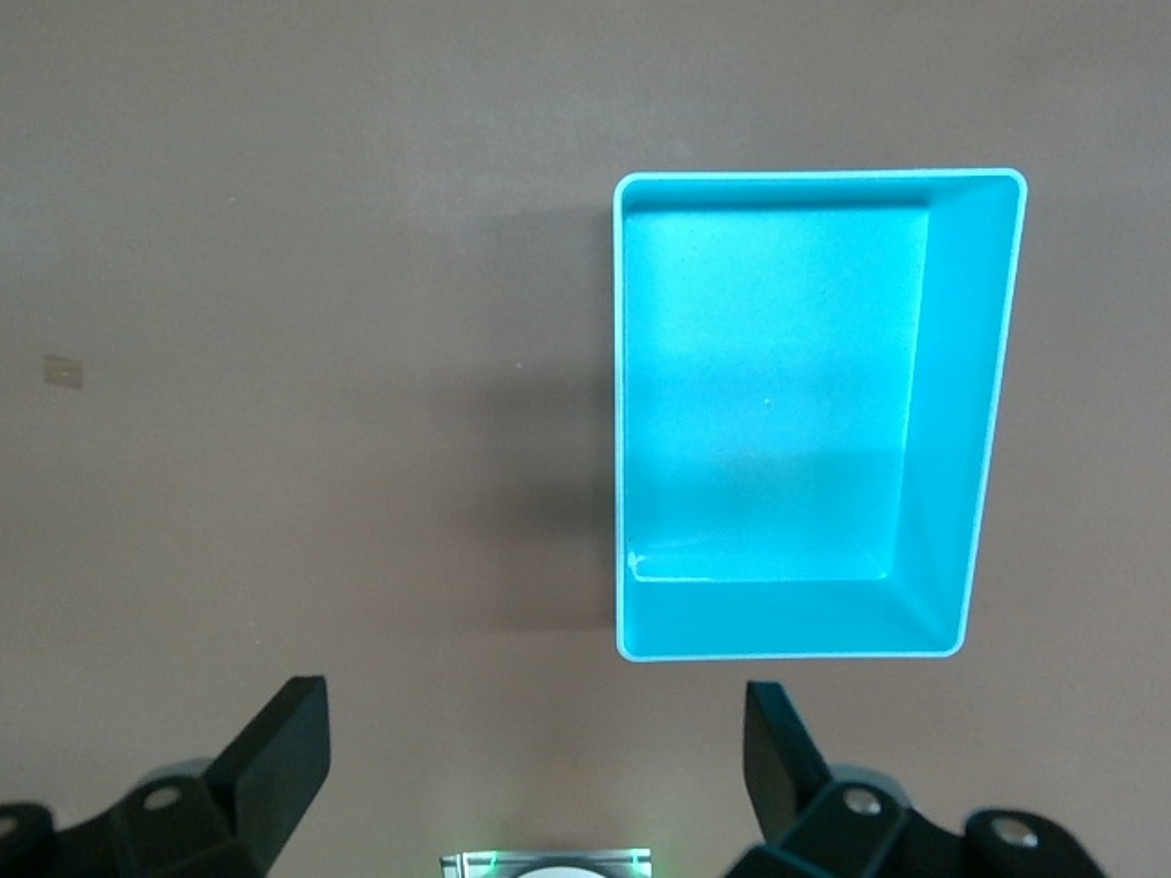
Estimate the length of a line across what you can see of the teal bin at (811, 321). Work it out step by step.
Actual span ≈ 25.6 cm
Edges: (617, 416), (994, 412)
Span in pixels = √((994 − 617)² + (416 − 412)²) = 377 px
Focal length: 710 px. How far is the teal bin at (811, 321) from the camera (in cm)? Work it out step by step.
Depth = focal length × actual span ÷ span in pixels = 710 × 25.6 ÷ 377 = 48.2 cm
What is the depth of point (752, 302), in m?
0.525
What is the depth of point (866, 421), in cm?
54.7
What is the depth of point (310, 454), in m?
0.556
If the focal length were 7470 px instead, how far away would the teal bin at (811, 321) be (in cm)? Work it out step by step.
Depth = focal length × actual span ÷ span in pixels = 7470 × 25.6 ÷ 377 = 507.2 cm
